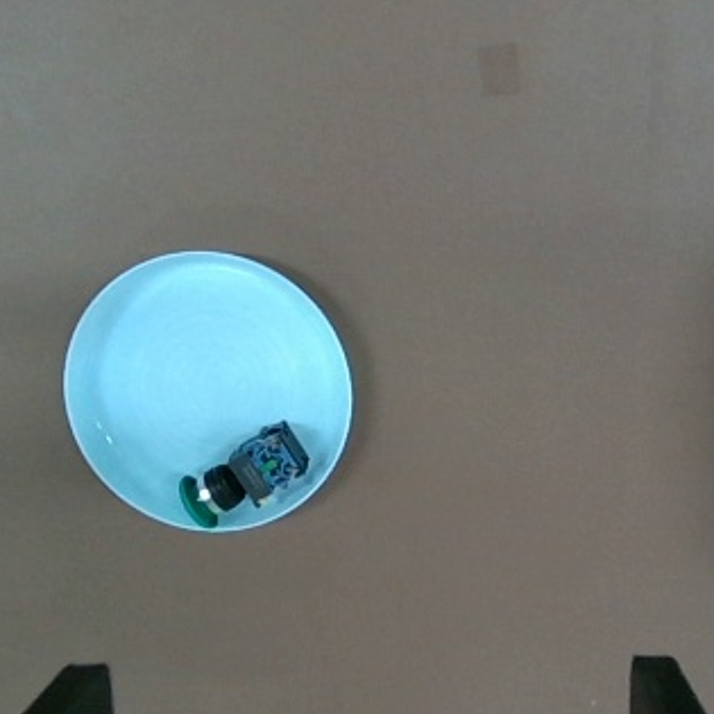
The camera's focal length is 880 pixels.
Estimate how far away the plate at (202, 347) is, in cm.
56.0
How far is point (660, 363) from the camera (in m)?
0.564
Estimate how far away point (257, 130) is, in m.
0.542
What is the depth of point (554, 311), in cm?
55.9
